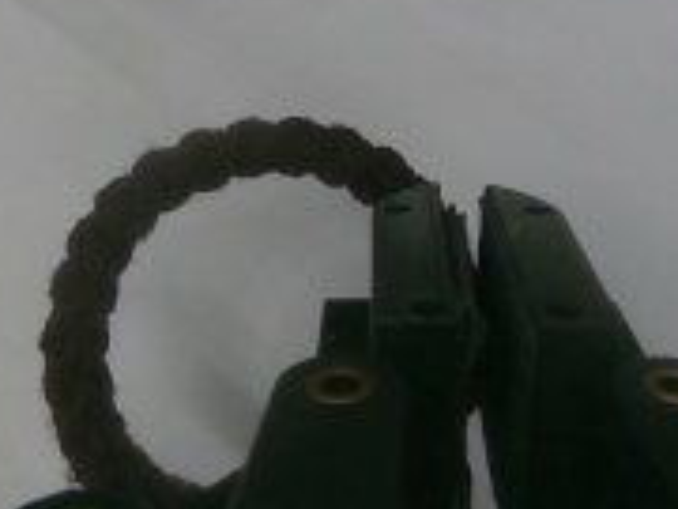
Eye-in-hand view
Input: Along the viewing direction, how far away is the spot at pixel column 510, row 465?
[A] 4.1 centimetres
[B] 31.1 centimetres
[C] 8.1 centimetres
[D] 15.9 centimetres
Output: [C] 8.1 centimetres
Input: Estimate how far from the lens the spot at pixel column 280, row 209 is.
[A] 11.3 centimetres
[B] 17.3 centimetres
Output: [B] 17.3 centimetres
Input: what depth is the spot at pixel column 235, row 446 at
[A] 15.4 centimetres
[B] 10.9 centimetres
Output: [A] 15.4 centimetres
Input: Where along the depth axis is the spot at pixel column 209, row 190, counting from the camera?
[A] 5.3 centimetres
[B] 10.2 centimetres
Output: [B] 10.2 centimetres
